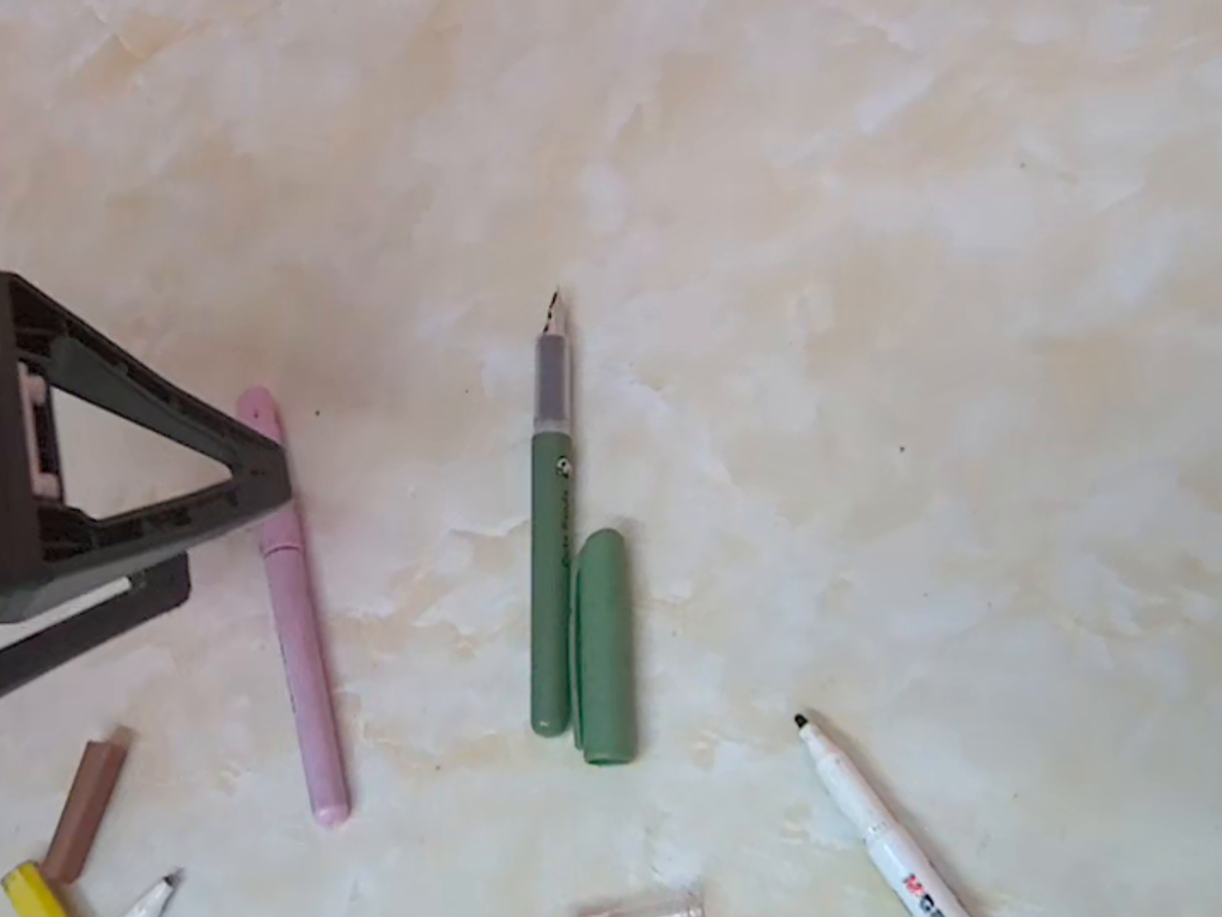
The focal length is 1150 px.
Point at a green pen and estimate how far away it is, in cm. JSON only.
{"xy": [548, 357], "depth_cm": 33.7}
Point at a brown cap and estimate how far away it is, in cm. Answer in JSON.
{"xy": [104, 748], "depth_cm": 36.5}
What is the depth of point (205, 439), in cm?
27.1
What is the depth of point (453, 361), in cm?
36.3
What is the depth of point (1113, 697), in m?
0.26
